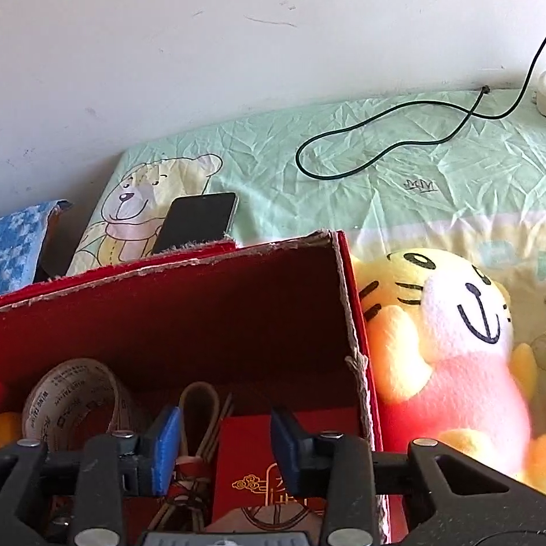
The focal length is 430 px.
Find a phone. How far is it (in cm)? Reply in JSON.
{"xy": [196, 220], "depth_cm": 42.0}
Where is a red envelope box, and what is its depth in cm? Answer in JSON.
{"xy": [254, 466], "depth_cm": 22.3}
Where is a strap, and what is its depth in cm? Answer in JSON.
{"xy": [199, 414], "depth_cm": 25.8}
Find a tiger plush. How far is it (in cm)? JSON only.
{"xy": [451, 362], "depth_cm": 19.2}
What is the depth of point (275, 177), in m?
0.447
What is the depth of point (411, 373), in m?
0.187
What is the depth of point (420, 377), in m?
0.188
